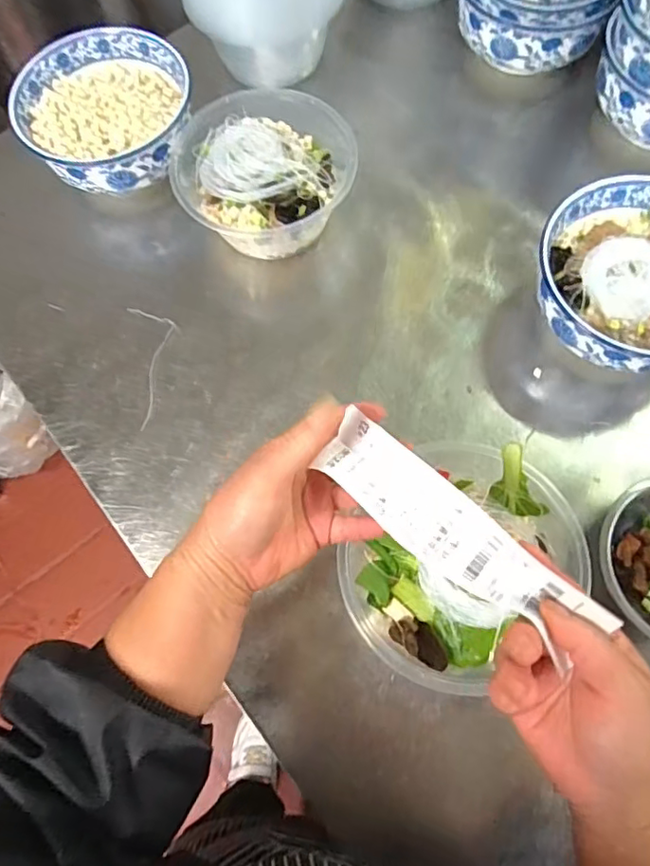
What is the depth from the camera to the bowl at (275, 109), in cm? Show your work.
Edges: (168, 174), (356, 174)
Physical size across the line of sight ≈ 18.4 cm
Apparent size = 356 - 168 = 188 px
Focal length ≈ 580 px
Depth = focal length · physical size / apparent size = 580 · 18.4 / 188 = 56.8 cm
